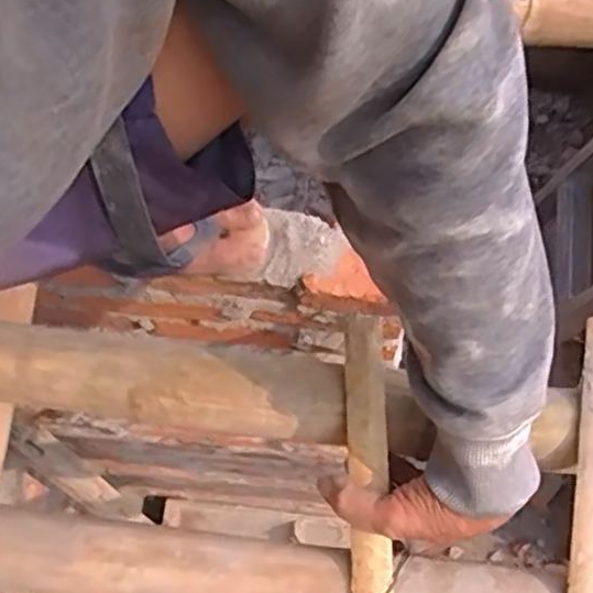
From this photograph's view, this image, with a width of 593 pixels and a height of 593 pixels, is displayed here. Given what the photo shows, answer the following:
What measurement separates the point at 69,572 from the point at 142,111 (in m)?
0.31

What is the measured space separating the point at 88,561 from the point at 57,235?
21.9cm

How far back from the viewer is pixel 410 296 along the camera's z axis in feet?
1.32

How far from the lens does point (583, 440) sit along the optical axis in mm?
513

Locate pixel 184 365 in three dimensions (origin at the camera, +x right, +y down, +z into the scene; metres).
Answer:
(-0.083, 0.055, 0.559)

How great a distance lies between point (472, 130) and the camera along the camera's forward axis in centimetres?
33.7

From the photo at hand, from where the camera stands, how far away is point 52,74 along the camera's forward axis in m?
0.29

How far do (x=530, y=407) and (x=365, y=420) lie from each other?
0.465ft

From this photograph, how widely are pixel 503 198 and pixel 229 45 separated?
5.51 inches

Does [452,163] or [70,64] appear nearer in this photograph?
[70,64]

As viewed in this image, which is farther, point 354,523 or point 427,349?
point 354,523

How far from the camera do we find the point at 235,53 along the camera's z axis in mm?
360

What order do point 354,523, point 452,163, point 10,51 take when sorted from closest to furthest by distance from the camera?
point 10,51
point 452,163
point 354,523

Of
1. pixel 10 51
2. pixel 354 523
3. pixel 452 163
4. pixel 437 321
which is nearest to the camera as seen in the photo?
pixel 10 51

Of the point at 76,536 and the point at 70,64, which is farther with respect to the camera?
the point at 76,536

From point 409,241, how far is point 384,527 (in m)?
0.20

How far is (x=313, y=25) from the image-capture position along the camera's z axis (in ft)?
1.01

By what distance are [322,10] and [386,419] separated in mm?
294

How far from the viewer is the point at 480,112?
33.3 cm

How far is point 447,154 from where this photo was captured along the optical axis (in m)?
0.35

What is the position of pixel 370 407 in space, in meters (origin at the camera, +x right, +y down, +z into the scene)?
(0.053, 0.081, 0.525)

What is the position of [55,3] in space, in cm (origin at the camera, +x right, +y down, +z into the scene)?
(-8.0, -9.4, 27.9)

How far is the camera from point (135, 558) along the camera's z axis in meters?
0.50
